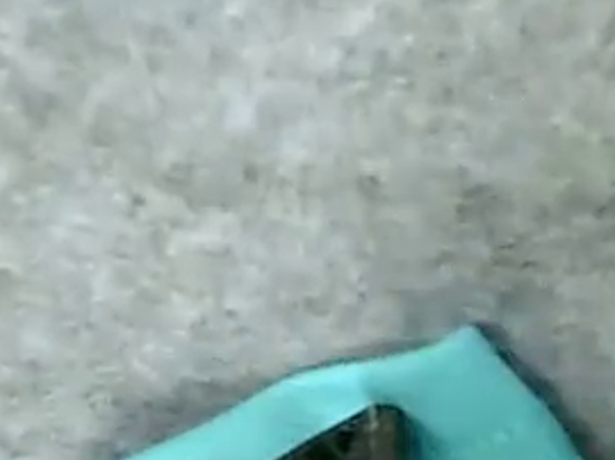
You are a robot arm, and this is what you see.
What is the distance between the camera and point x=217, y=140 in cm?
About 10.6 cm from the camera.
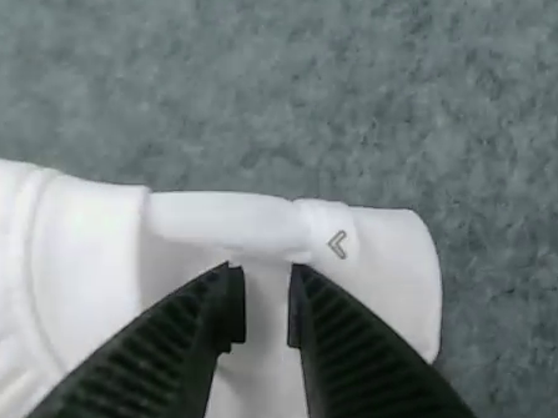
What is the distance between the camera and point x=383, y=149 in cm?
About 13.1 cm from the camera.
